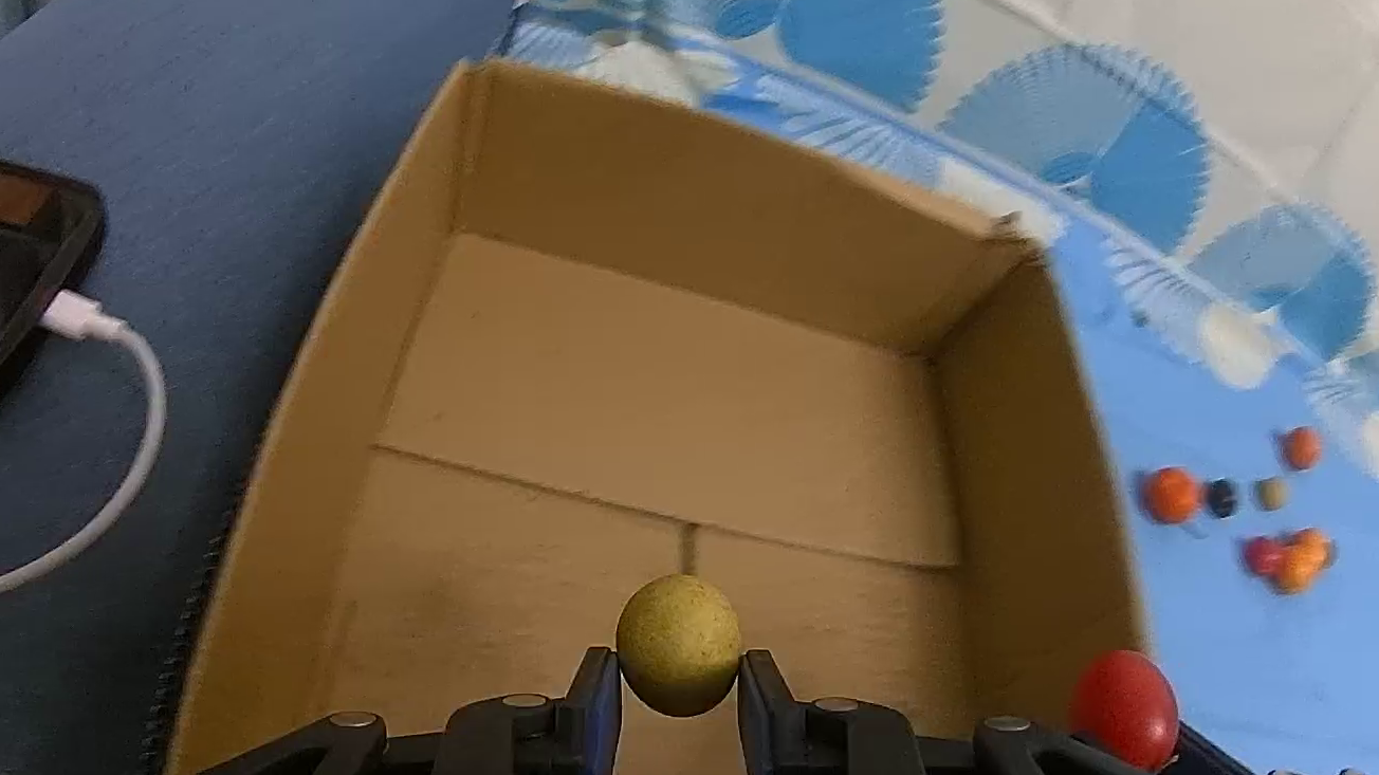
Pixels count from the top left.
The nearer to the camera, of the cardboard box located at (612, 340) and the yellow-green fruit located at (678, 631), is the yellow-green fruit.
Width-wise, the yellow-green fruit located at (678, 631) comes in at 0.9 in.
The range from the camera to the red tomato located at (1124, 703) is 6.5 in.
